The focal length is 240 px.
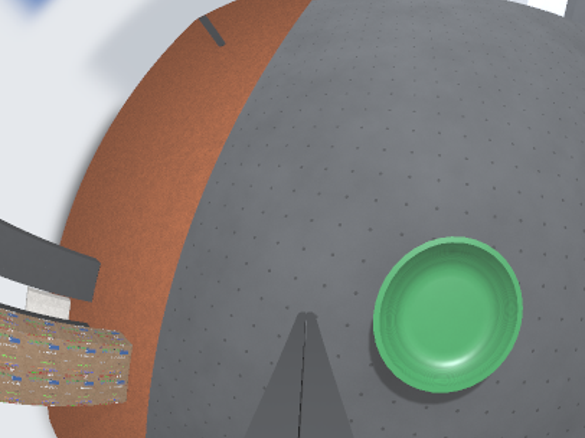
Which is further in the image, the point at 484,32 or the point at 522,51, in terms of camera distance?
the point at 484,32

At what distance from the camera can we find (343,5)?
249mm

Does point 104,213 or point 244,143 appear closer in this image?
point 244,143

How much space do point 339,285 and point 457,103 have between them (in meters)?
0.16

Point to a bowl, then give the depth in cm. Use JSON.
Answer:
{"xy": [447, 314], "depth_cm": 10.0}

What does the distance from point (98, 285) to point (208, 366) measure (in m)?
2.37

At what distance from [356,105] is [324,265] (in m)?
0.12

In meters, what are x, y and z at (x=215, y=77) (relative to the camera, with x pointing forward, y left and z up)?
(2.012, 0.772, 1.355)

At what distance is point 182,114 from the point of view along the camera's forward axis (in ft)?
6.49

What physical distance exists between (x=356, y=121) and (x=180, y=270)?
0.18 meters

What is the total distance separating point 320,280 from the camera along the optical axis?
0.456 feet

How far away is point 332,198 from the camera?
0.15 m

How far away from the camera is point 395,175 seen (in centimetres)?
14.2

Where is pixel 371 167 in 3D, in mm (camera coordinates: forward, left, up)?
(150, -51, 33)

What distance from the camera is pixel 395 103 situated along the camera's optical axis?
0.16 meters

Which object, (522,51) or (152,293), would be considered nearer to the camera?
(522,51)

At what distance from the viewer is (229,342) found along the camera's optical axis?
14.8 centimetres

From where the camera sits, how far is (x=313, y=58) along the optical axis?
0.22 metres
